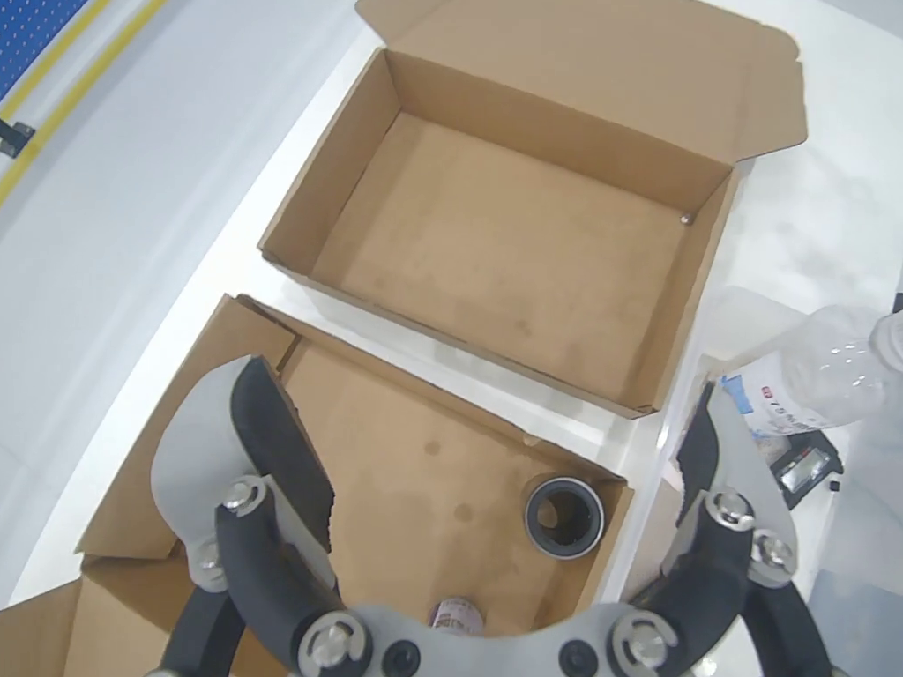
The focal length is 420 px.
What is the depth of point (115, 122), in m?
1.43
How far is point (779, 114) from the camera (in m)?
0.34
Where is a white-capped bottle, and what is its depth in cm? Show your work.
Pixel: (833, 371)
Endpoints: (817, 311), (878, 410)
Span in the image = sqrt((878 - 817)^2 + (410 - 311)^2) = 116 px
Physical span: about 6.0 cm
Depth = focal length * physical span / span in the image = 420 * 6.0 / 116 = 21.7 cm
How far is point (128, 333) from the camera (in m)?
1.25
